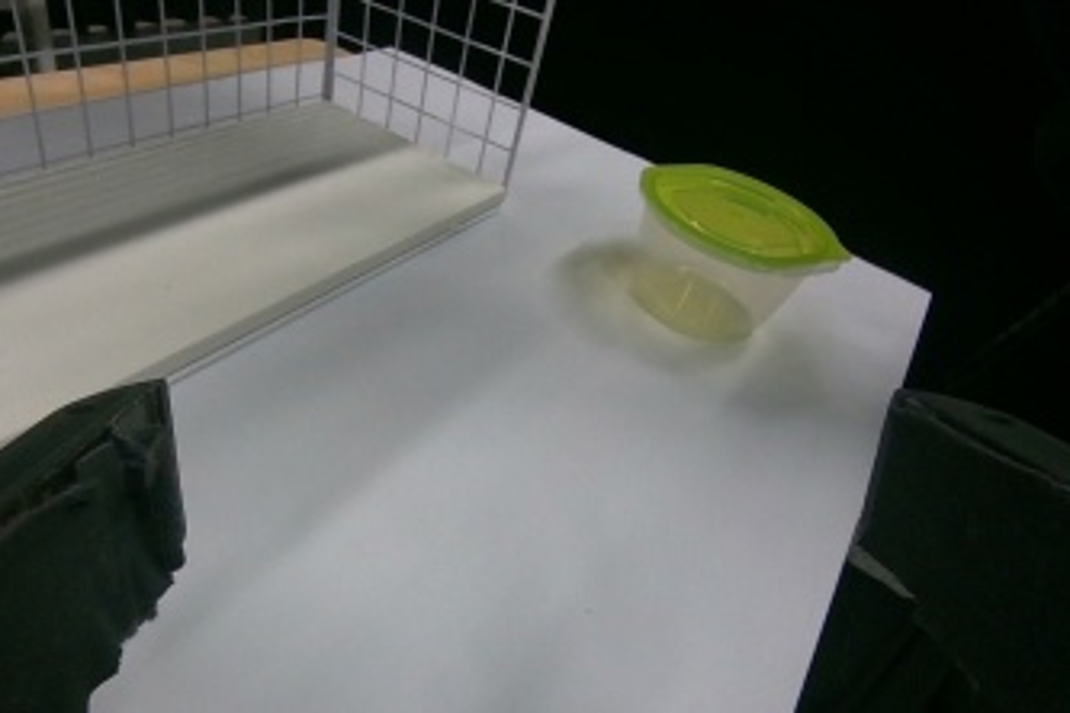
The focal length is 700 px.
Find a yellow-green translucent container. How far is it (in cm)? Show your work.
Location: (737, 242)
Opposite edges: (644, 246), (839, 264)
Size in the image = sqrt((839 - 644)^2 + (264 - 246)^2) = 196 px
Real size: about 9.4 cm
Depth = focal length * real size / size in the image = 700 * 9.4 / 196 = 33.6 cm
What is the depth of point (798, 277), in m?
0.340
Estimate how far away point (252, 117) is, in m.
0.445
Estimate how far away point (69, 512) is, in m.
0.067
